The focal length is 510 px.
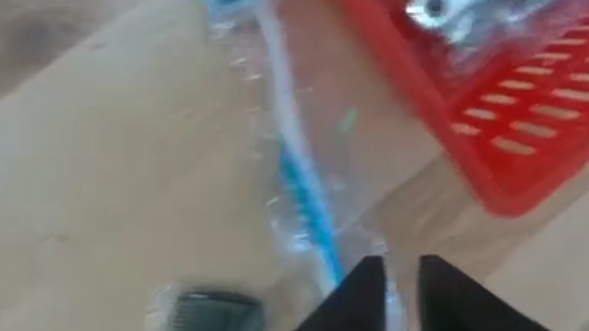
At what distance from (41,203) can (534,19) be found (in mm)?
155

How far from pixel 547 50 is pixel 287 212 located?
0.304 ft

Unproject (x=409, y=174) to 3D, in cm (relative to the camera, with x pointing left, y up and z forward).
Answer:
(-3.8, -0.3, 16.2)

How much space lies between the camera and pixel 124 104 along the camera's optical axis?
0.149 meters

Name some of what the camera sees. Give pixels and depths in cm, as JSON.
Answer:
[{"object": "wrapped blue toothbrush", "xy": [304, 203], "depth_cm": 15.9}]

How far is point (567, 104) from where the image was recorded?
11.9cm

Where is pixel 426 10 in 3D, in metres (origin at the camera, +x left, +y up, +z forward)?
(-0.040, 0.046, 0.149)

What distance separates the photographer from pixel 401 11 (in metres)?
0.150

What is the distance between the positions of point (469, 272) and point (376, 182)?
0.155 ft

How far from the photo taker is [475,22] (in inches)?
5.92

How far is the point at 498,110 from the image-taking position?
135 mm

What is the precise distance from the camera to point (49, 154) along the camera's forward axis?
0.149 m

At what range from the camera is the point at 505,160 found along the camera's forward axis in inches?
4.59

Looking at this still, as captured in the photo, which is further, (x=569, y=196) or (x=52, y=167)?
(x=569, y=196)

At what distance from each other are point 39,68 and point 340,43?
8.2 centimetres

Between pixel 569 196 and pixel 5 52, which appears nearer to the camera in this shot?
pixel 5 52

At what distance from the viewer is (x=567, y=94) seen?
0.399 feet
